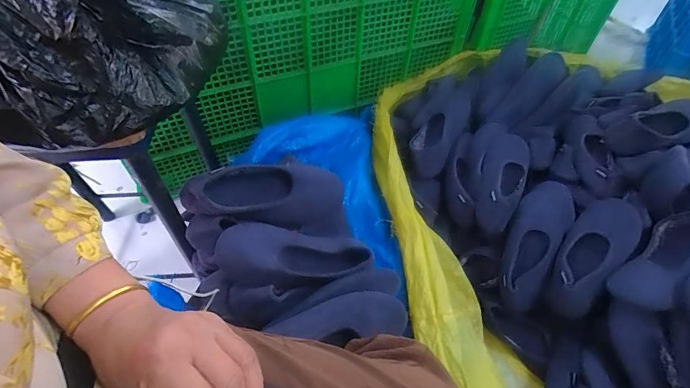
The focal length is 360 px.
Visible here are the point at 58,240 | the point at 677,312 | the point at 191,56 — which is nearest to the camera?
the point at 58,240

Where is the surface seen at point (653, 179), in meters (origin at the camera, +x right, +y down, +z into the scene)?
(0.618, -0.029, 0.725)

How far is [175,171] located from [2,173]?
420 millimetres

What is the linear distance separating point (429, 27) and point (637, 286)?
30.97 inches

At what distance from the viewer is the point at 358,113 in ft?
3.510

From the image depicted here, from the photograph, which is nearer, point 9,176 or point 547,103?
point 9,176

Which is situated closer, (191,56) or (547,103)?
(191,56)

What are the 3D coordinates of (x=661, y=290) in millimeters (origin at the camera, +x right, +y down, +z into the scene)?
(558, 170, 637)

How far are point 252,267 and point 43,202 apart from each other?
0.932ft

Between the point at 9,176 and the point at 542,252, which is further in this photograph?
the point at 542,252

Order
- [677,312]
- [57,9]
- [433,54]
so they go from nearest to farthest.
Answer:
[57,9] → [677,312] → [433,54]

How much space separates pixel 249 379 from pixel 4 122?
0.349m

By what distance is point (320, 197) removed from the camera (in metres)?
0.608

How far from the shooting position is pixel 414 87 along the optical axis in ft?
3.622

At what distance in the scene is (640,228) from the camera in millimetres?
700

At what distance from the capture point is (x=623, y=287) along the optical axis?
67.7cm

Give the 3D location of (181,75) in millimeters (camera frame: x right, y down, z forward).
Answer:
(-216, -157, 478)

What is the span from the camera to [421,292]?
0.654 metres

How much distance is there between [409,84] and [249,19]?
1.680 ft

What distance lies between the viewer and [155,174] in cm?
52.4

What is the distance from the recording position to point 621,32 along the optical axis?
1.815 metres

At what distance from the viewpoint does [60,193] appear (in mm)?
300

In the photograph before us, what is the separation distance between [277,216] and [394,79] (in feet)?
2.143
